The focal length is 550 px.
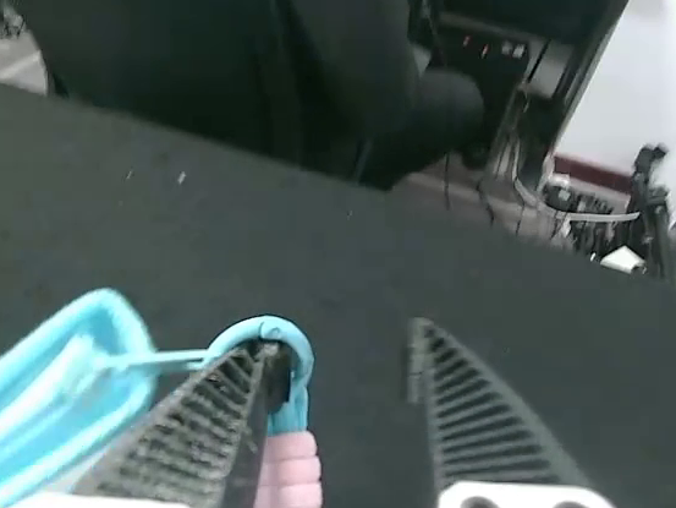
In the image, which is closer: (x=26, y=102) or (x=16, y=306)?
(x=16, y=306)

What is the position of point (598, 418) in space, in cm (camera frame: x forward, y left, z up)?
(31.6, -14.7, -9.3)

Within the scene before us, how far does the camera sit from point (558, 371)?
0.331 meters

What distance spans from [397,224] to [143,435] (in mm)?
310

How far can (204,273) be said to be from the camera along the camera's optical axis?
34.7 cm

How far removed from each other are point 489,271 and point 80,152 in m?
0.301

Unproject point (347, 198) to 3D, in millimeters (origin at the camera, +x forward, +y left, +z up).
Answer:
(399, -7, 40)

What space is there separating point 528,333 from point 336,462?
144 millimetres

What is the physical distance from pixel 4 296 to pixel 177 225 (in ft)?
0.352

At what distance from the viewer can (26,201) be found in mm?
369

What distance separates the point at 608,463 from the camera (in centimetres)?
30.1

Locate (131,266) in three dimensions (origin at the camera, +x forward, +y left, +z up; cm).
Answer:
(34.5, 12.8, -0.8)

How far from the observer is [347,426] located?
29.8 centimetres

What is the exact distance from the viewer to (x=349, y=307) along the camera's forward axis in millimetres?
343

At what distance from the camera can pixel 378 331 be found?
335mm

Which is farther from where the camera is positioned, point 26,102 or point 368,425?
point 26,102

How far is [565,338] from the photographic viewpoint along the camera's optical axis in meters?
0.345

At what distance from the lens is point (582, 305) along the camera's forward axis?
0.362 m

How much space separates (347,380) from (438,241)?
0.403 ft

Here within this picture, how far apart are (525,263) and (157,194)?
0.845 feet
